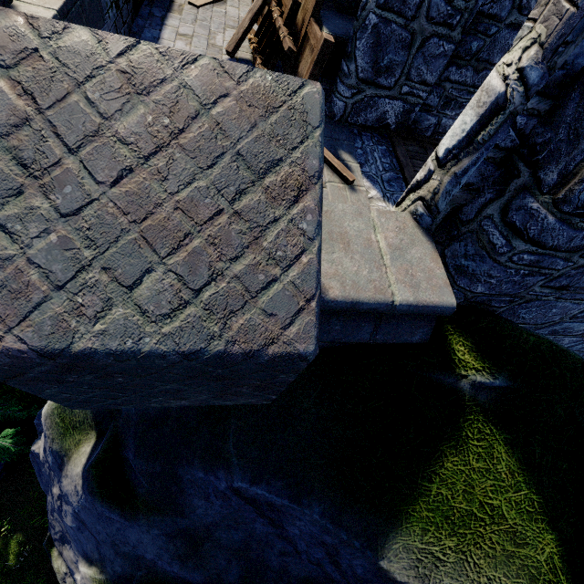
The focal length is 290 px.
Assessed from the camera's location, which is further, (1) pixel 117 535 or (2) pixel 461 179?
(1) pixel 117 535

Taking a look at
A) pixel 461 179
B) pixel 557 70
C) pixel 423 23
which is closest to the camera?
pixel 557 70

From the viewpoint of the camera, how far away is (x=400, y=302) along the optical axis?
2.16 m

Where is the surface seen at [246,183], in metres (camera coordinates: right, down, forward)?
(-0.20, -0.47, 1.27)

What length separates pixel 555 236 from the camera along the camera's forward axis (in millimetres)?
1924

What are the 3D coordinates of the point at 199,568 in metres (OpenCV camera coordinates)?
(-1.27, 3.78, 4.00)

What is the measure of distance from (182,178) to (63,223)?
47 centimetres

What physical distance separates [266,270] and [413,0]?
473cm

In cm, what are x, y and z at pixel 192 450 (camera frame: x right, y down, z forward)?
(-114, 181, 333)

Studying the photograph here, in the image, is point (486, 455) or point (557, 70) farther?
point (486, 455)

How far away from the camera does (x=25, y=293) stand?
3.41 feet

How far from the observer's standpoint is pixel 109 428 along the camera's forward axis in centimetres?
452

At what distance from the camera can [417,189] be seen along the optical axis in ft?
8.47

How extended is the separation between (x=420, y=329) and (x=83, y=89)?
2.59m

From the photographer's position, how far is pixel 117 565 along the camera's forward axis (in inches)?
189

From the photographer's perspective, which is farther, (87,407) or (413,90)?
(413,90)

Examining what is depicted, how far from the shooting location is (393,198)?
452 cm

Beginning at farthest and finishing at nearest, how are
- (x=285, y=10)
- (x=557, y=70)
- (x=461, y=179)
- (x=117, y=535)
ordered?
(x=285, y=10) > (x=117, y=535) > (x=461, y=179) > (x=557, y=70)

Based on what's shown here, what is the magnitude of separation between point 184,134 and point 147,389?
1.25m

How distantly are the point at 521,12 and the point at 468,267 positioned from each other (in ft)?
14.3

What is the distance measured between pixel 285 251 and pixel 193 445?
9.80 ft

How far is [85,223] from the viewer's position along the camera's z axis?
111cm

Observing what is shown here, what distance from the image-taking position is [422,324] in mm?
2467
